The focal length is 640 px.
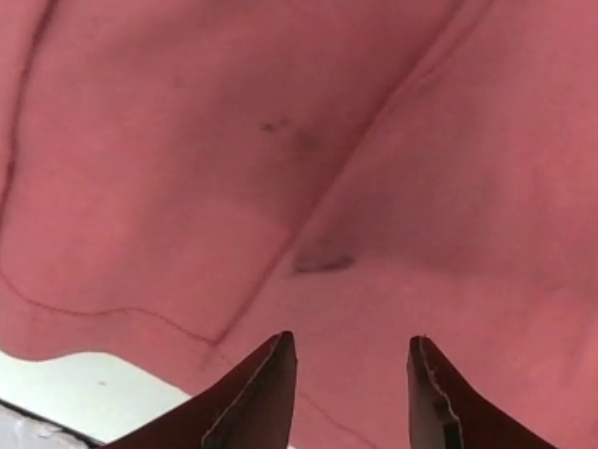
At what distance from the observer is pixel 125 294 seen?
212 mm

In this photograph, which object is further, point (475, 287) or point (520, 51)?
point (475, 287)

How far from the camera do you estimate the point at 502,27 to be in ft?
0.448

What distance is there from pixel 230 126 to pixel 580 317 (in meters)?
0.107

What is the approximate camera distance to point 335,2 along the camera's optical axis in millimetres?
146

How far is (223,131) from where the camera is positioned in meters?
0.171

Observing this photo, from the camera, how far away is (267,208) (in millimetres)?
180

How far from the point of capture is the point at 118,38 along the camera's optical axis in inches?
6.54

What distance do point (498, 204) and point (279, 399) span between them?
0.240 feet

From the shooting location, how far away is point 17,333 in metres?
0.216

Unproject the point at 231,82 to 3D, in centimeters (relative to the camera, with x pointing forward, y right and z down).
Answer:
(16.3, -1.6, -3.4)

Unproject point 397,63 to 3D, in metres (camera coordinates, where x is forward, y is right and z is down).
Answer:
(0.149, 0.023, -0.037)

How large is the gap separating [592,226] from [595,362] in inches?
1.81

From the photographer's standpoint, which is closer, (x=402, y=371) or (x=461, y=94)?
(x=461, y=94)

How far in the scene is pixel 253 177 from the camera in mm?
176

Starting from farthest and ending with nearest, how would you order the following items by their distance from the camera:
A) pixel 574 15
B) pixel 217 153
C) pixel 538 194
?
pixel 217 153 > pixel 538 194 > pixel 574 15

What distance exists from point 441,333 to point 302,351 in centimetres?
4.6

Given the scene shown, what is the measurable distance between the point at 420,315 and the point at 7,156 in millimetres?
127

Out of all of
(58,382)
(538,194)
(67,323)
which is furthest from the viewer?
(58,382)

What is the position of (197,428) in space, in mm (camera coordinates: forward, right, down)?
(92, -14, 29)

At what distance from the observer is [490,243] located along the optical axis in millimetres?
165

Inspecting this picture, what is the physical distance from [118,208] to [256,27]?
71 mm

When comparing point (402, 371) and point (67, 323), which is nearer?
point (402, 371)
